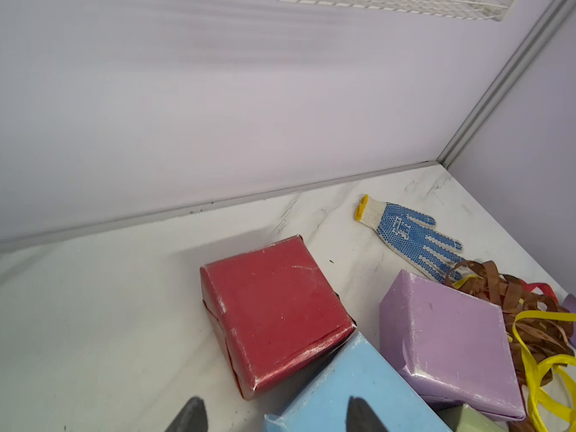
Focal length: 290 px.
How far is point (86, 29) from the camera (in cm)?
26.5
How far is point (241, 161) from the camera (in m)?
0.471
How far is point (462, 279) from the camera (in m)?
0.494
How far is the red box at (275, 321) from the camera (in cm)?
30.1
